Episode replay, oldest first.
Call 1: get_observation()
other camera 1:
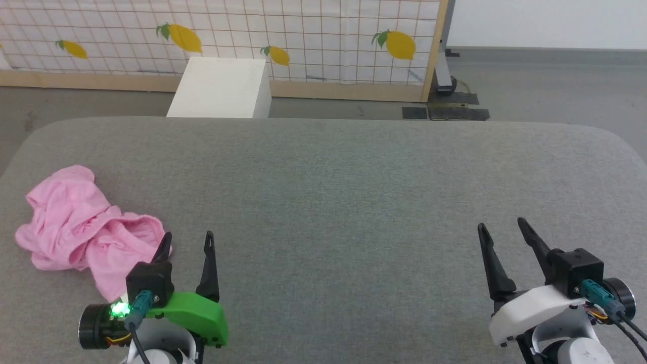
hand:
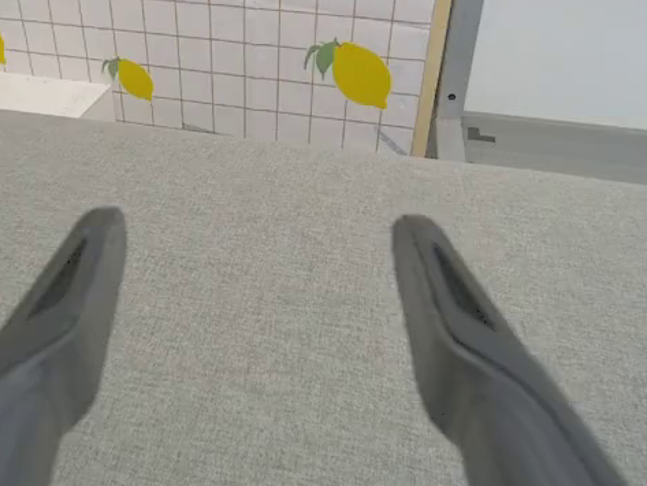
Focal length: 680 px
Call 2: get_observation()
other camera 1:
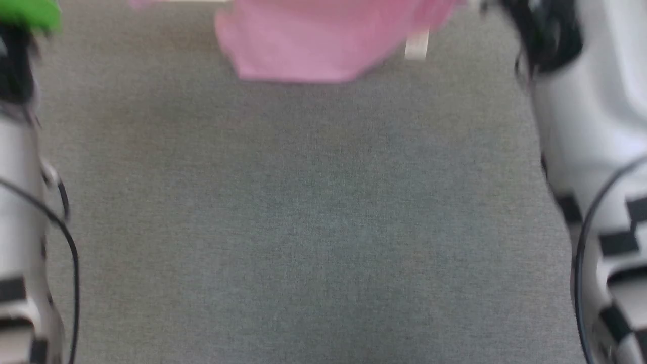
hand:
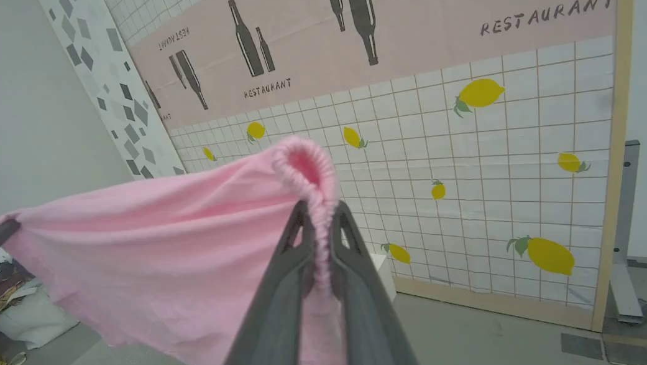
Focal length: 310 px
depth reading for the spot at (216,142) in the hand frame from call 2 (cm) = 95.9
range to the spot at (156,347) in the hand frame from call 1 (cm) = 27.7
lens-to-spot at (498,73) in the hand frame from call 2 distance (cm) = 49.8
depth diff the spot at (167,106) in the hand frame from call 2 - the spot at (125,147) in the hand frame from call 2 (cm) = -31.4
